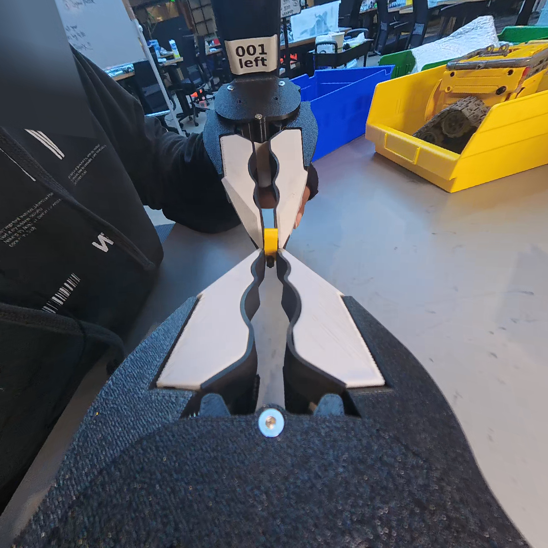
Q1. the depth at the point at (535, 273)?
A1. 0.209 metres.

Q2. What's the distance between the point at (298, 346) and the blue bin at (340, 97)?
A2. 0.482 metres.

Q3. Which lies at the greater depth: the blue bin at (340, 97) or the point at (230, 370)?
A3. The blue bin at (340, 97).

